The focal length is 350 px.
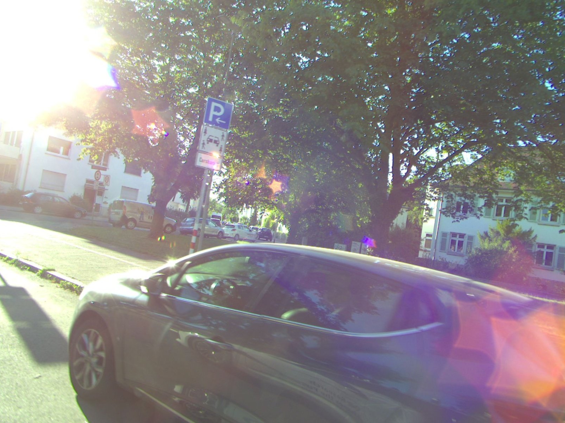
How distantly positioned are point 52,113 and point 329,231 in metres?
24.2

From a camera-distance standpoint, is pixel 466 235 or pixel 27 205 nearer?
pixel 27 205

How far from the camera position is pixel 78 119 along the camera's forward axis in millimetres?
12693

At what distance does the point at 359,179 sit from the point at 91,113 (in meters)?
10.1

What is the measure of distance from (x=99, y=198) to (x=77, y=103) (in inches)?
852

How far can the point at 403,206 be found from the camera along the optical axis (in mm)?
10480

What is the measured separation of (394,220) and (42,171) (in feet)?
99.7

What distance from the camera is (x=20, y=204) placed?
24.8 meters

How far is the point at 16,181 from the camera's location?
1151 inches

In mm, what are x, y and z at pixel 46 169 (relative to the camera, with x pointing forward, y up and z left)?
(30276, 3370, 19423)

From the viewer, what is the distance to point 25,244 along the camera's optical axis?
1022cm

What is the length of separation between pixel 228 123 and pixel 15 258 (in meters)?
5.82

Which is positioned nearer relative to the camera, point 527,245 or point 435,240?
point 527,245

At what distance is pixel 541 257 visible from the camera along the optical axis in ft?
96.6

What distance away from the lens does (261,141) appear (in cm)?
1073

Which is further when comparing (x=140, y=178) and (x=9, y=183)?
(x=140, y=178)

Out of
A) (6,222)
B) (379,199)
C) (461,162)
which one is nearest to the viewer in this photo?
(379,199)

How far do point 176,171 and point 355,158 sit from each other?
10537 mm

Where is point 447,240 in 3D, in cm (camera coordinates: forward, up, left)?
(2989, -247, -1467)

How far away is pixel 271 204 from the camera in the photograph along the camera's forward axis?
23.6m

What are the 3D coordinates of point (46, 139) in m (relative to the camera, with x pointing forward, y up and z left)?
(30.10, 5.67, 19.27)

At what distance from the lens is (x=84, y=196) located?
32.9 metres

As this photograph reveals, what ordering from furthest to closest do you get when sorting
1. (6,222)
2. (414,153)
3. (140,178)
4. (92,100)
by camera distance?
(140,178) → (6,222) → (92,100) → (414,153)
